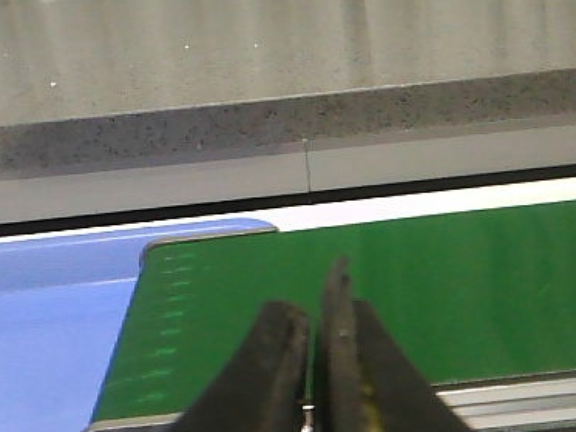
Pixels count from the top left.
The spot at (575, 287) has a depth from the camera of 14.0 inches.
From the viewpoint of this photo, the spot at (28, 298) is 21.3 inches away.
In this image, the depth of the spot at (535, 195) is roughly 23.9 inches.
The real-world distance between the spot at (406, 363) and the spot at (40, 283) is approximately 19.4 inches.
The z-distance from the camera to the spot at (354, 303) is 4.5 inches.
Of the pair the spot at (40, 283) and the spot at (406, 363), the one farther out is the spot at (40, 283).
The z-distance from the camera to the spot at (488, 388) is 12.0 inches.
